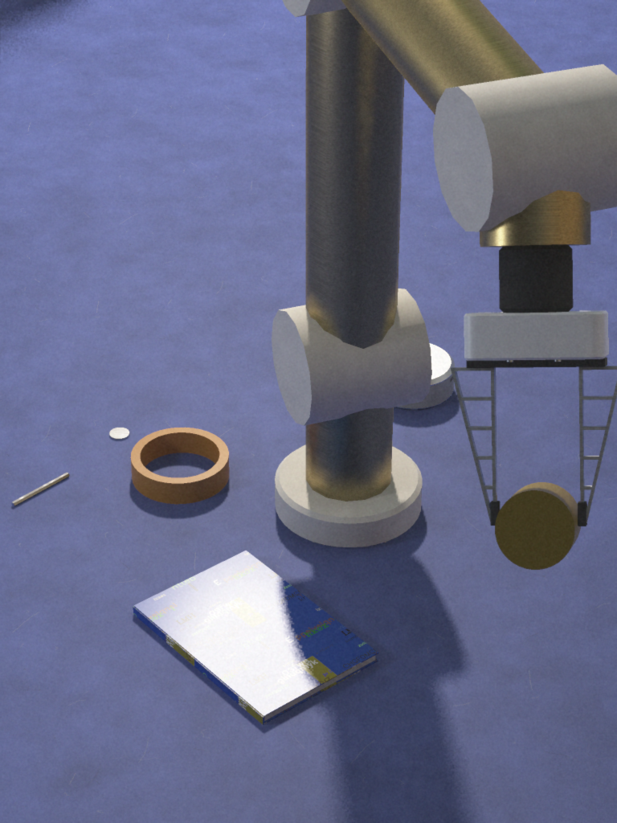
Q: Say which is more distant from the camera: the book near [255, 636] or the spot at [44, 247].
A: the spot at [44, 247]
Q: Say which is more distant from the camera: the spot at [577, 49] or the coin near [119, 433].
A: the spot at [577, 49]
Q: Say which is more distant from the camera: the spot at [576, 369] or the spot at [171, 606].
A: the spot at [576, 369]
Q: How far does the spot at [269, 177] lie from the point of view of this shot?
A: approx. 244 centimeters
